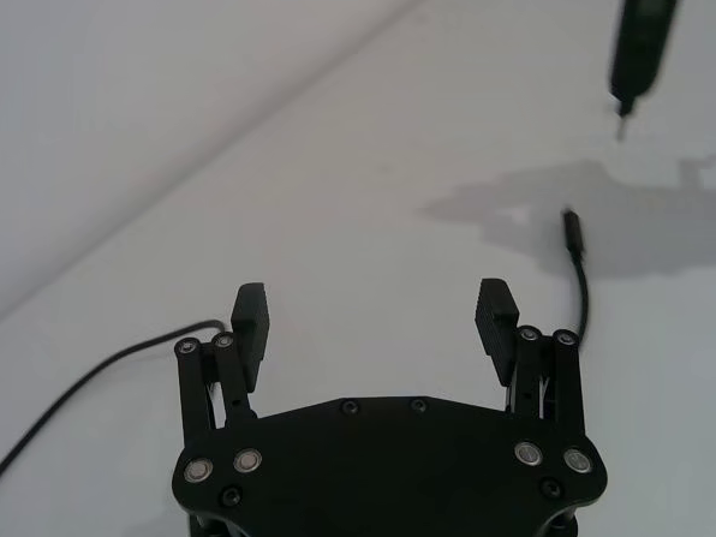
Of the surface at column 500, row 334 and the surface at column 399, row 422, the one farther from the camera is the surface at column 500, row 334.
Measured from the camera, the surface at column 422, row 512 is 9.5 cm away.
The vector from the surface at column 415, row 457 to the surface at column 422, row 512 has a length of 1.3 cm.
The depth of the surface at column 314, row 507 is 9.6 cm.
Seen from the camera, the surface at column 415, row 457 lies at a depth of 10.5 cm.
